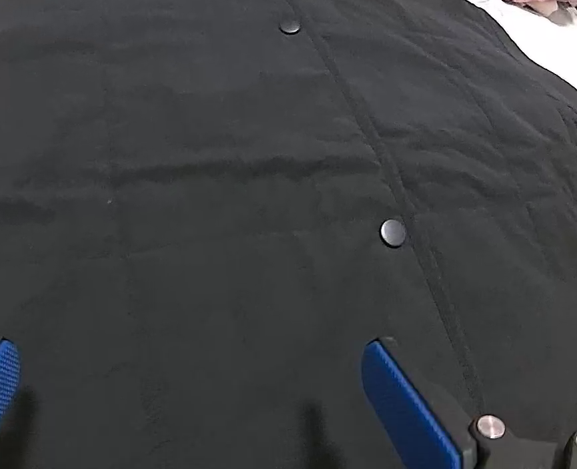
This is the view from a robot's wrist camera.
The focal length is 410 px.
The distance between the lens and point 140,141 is 0.17 m.
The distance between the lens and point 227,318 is 0.15 m.
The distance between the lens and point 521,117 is 0.29 m.
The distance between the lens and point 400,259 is 0.19 m.
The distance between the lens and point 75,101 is 0.17 m.
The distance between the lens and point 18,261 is 0.13 m.
